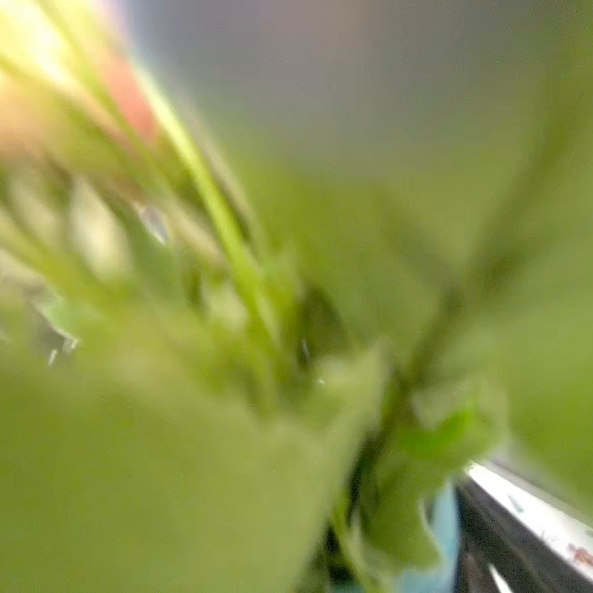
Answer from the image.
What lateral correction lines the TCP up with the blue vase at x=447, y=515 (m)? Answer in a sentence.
The off-center distance of the blue vase at x=447, y=515 from the gripper centerline is 0.039 meters to the right.
